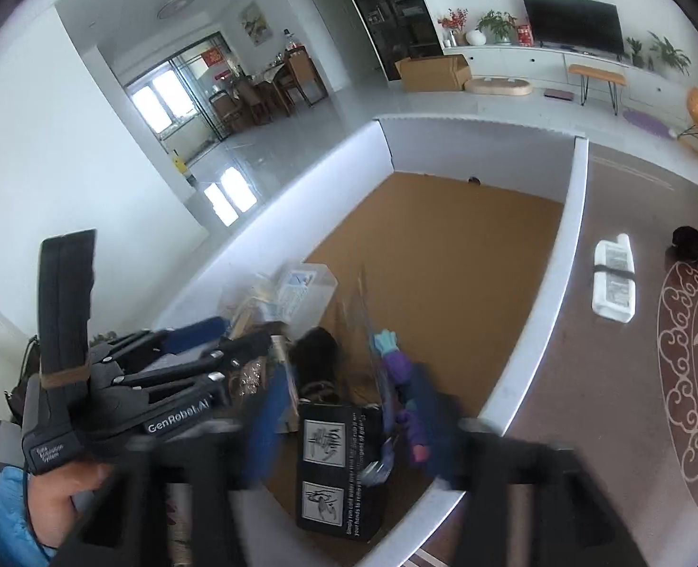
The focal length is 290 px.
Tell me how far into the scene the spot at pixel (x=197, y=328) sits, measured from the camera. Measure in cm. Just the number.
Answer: 18.8
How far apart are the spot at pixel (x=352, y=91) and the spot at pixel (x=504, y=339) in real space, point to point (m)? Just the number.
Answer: 4.040
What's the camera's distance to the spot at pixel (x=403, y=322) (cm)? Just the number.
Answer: 26.8
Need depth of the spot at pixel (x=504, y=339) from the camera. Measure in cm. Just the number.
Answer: 21.7
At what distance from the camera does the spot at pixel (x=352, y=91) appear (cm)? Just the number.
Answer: 330.6
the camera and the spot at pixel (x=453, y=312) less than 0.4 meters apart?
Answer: yes
